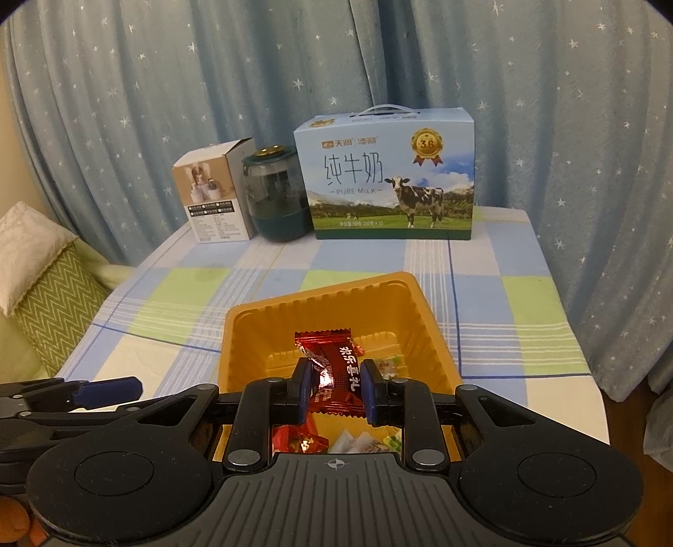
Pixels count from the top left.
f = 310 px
- Please report the distance between the lens and the carry handle at (386, 106).
- 43.4 cm.
- Is point (97, 193) at a shallower depth than point (373, 70)?
- No.
- Camera distance of the dark red foil candy wrapper at (337, 373)?
- 14.2 cm.
- Estimate the real-world distance between the carry handle at (386, 106) and the dark red foil candy wrapper at (337, 373).
- 44.8 cm.
- Give the depth of point (187, 43) relative to the camera.
- 52.0 cm.
- What's the spatial distance between point (97, 193) and point (575, 175)?
- 150.2 cm.
- Range to point (284, 350)?
- 37.1 cm.
